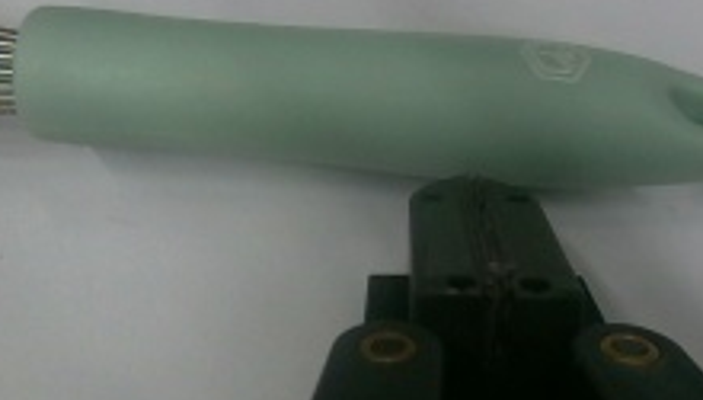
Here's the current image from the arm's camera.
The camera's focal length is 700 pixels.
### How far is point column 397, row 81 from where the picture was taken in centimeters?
The camera is 11.2 cm from point column 397, row 81.

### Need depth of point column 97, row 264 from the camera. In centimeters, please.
That's 12.3 cm.

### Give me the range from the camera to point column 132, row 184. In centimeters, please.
It's roughly 12.7 cm from the lens.

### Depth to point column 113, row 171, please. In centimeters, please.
Approximately 12.8 cm.

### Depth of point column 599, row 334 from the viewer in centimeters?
It's roughly 7.3 cm from the lens.

